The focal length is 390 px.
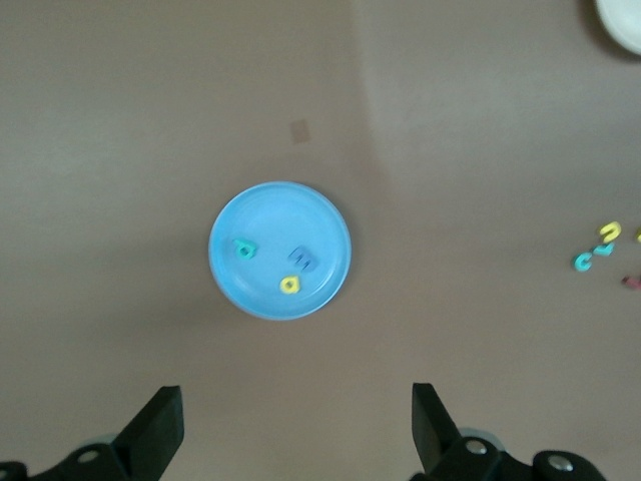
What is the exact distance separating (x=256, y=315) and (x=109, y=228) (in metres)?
0.250

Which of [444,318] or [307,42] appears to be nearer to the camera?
[307,42]

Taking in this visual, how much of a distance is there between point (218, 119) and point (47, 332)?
0.423 m

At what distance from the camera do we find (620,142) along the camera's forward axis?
543 mm

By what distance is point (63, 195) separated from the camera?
55.5cm

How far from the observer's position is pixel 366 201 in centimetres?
55.9

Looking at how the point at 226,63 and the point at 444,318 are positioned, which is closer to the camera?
the point at 226,63

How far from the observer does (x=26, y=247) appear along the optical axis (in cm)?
56.9

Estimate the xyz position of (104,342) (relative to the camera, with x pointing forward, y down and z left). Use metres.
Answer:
(0.600, 0.151, 0.341)

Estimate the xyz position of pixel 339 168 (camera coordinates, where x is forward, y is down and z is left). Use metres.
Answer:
(0.549, -0.107, -0.022)

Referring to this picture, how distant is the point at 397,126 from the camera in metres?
0.538

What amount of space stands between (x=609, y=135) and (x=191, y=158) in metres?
0.589

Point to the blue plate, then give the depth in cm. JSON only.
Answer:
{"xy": [281, 215], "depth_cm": 55.8}

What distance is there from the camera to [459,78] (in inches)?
20.70

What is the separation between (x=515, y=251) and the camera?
574mm

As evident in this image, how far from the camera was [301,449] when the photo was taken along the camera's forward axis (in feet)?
2.094

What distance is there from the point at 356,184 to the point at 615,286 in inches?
16.74

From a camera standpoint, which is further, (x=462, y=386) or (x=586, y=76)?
(x=462, y=386)
